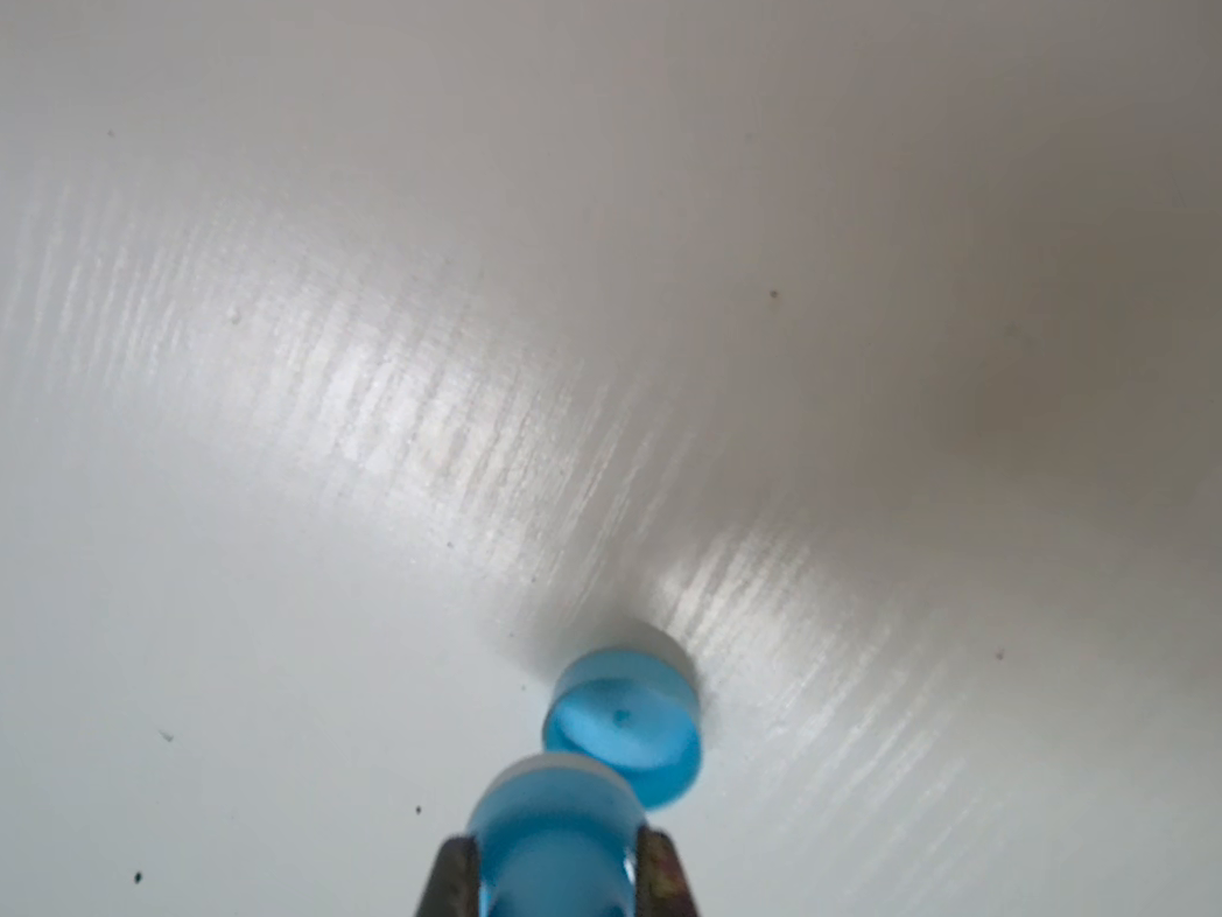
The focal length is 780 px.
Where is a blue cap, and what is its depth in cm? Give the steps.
Position in the image: (626, 709)
Edges: (560, 679), (700, 759)
Size in the image = √((700 − 560)² + (759 − 679)²) = 161 px
Real size ≈ 2.6 cm
Depth = focal length × real size / size in the image = 780 × 2.6 / 161 = 12.6 cm
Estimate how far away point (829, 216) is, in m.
0.10
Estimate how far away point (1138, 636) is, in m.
0.12
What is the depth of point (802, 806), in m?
0.14
